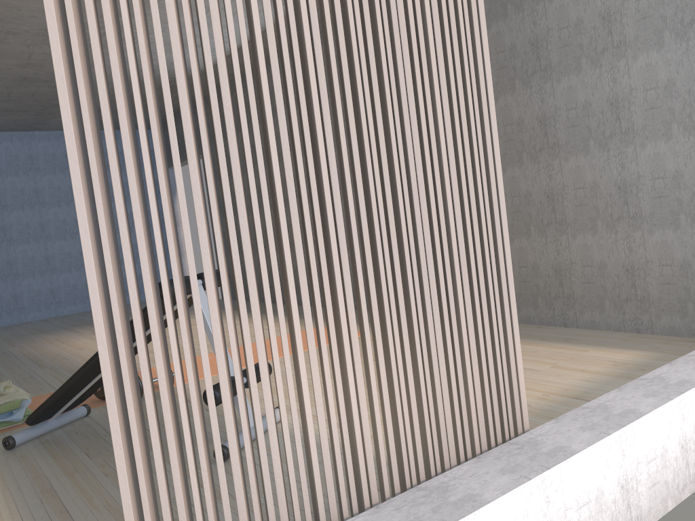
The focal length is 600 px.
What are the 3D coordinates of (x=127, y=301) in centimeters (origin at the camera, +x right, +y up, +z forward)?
(-352, -66, 964)

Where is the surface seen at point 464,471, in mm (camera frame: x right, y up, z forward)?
(285, -514, 1464)

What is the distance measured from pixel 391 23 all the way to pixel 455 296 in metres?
0.70

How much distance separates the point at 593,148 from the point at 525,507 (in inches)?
113

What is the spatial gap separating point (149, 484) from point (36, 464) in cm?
194

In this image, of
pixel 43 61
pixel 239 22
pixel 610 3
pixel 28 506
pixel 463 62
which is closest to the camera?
pixel 239 22

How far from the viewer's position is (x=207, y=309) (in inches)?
105

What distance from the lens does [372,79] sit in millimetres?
1401

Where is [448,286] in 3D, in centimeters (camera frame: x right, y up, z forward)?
(26, -7, 153)

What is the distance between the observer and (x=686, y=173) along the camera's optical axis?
3289 mm

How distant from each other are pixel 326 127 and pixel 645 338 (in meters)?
2.91

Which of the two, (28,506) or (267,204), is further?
(28,506)

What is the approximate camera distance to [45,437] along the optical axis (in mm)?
3046

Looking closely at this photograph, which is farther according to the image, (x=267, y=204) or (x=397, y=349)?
(x=397, y=349)

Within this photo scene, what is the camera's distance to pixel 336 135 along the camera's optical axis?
1378mm

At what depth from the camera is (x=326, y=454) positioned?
1.30 meters

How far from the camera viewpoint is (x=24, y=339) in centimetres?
690

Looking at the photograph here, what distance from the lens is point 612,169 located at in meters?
3.62

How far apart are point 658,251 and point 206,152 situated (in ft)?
10.2

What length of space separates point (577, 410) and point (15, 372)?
4679 millimetres

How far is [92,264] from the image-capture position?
1028mm

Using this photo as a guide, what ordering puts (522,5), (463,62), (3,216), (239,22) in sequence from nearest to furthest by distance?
(239,22) < (463,62) < (522,5) < (3,216)

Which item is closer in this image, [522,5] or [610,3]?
[610,3]
